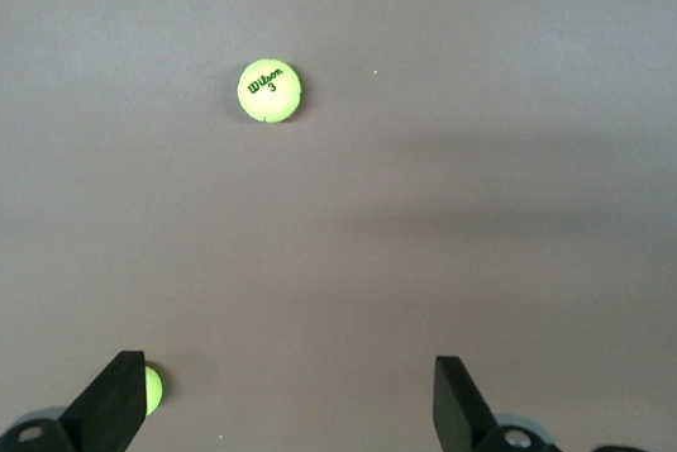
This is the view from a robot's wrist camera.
Check: the ball at (268,87) lies to the left of the end effector? True or false? true
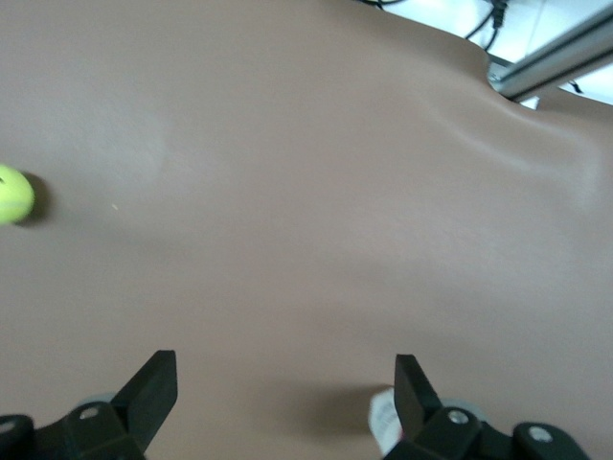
Check: the ball lies to the left of the end effector? True or false? true
